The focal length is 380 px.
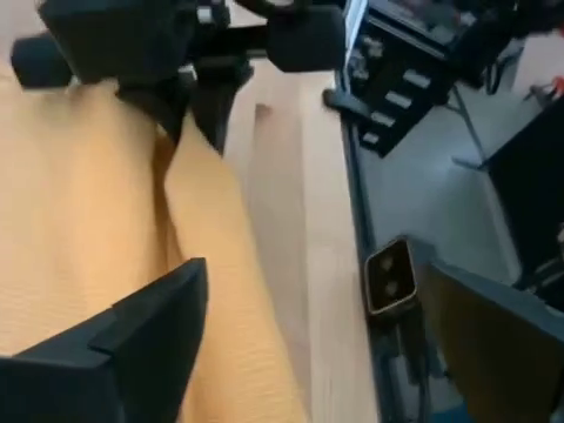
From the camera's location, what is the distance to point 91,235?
0.210 meters

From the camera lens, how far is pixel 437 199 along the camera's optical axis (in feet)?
5.844

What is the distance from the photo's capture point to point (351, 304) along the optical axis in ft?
0.858

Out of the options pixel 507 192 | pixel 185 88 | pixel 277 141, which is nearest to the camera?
pixel 185 88

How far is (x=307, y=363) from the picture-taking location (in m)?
0.222

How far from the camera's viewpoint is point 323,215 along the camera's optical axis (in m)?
0.301

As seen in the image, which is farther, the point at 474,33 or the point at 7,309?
the point at 474,33

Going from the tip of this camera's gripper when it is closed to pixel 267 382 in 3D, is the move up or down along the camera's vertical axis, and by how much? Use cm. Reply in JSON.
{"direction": "down", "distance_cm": 7.3}

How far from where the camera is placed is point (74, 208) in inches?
8.44

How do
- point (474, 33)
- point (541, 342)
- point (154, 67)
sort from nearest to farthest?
1. point (541, 342)
2. point (154, 67)
3. point (474, 33)

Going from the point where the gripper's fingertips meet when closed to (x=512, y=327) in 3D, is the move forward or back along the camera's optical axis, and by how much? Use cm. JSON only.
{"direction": "back", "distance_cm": 4.0}

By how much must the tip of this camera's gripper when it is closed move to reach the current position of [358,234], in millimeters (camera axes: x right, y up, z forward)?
(53, 2, 197)

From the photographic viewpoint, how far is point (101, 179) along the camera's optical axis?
22.9 cm

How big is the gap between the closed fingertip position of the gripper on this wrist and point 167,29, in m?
0.118

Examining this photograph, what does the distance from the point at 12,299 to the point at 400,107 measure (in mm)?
650

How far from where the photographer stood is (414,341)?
8.94 inches

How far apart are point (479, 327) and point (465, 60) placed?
648mm

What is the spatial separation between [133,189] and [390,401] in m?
0.205

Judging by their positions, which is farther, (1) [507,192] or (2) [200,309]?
(1) [507,192]

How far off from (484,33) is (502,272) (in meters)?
1.382

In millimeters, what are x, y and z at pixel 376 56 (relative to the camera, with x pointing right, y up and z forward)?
(156, 255, 630)

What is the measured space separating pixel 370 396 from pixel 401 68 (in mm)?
555

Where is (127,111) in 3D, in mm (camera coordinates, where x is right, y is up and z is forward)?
(-103, 67, 252)

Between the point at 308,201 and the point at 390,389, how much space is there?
0.144m

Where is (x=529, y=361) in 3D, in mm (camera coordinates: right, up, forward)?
(43, -26, 66)

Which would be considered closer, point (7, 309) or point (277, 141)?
point (7, 309)

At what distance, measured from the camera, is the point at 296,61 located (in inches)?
7.68
